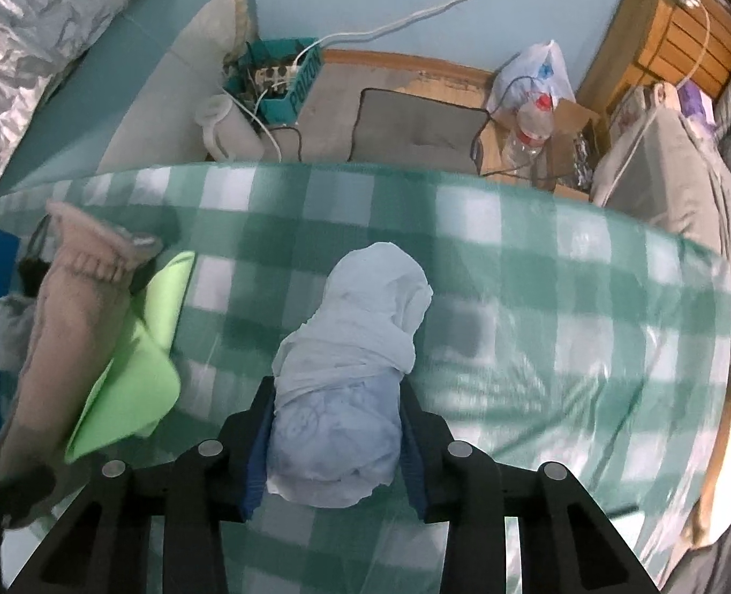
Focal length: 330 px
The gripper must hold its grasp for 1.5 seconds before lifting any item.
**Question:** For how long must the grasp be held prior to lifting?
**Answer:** 1.5 seconds

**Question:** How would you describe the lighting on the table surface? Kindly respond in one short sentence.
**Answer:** The light produces glossy reflections on the table covering, most noticeably towards the right.

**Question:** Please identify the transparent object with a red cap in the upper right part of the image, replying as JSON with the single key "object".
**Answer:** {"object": "plastic bottle"}

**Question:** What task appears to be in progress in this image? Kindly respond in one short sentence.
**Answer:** A gripper appears to be grasping or releasing a crumpled white bundle on a covered table.

**Question:** Give me the range from the camera to the green checked tablecloth near [536, 300].
**Answer:** 14.8 cm

